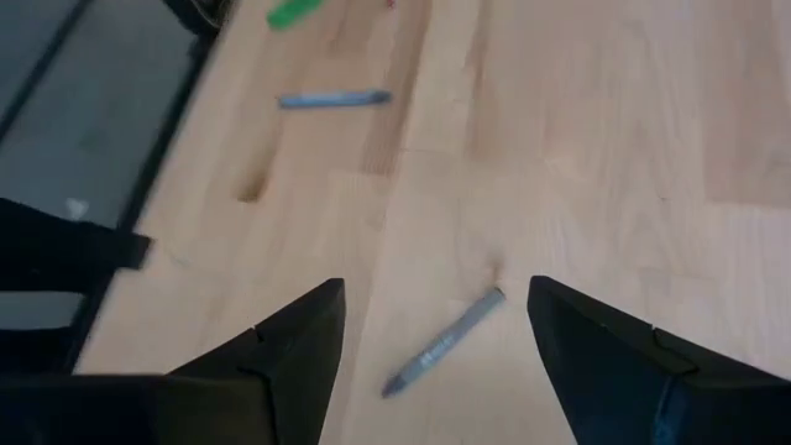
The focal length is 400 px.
If the green eraser at (284, 19) were perfectly sharp in this shot, would any blur on the grey crayon at (451, 335) come from it being in front of the focus or behind the focus? in front of the focus
Does the grey crayon at (451, 335) miss out on being the less distant of it and the green eraser at (284, 19) from the lens? no
When the green eraser at (284, 19) is spotted after the grey crayon at (451, 335) during a straight side-to-side glance across the photo, toward which side, right or left, is the glance moving? left
If I want a cropped picture showing the green eraser at (284, 19) without the grey crayon at (451, 335), should I cut from the right or left side? right
